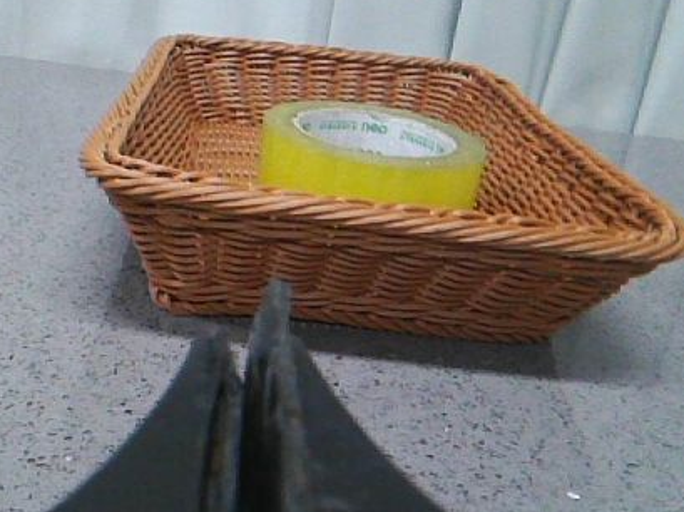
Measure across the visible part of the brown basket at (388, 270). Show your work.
Physical span ≈ 23.8 cm
Opposite edges: (82, 164), (681, 217)
Apparent span = √((681 − 82)² + (217 − 164)²) = 601 px
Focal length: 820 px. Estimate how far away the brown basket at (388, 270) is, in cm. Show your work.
Depth = focal length × physical span / apparent span = 820 × 23.8 / 601 = 32.5 cm
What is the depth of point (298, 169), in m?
0.37
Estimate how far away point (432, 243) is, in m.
0.30
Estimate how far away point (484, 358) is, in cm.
34.1
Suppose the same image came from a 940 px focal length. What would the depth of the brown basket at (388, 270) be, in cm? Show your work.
Depth = focal length × physical span / apparent span = 940 × 23.8 / 601 = 37.2 cm
